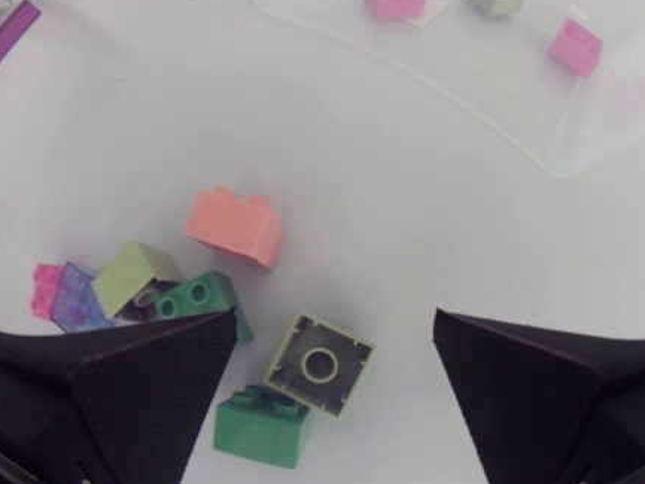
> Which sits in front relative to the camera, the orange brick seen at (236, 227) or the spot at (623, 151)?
the orange brick seen at (236, 227)
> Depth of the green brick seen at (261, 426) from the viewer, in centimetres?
10 centimetres
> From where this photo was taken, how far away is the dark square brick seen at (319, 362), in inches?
5 inches
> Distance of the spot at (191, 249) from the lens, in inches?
6 inches
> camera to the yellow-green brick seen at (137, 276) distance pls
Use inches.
5 inches
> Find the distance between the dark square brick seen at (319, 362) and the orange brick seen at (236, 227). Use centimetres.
6 centimetres
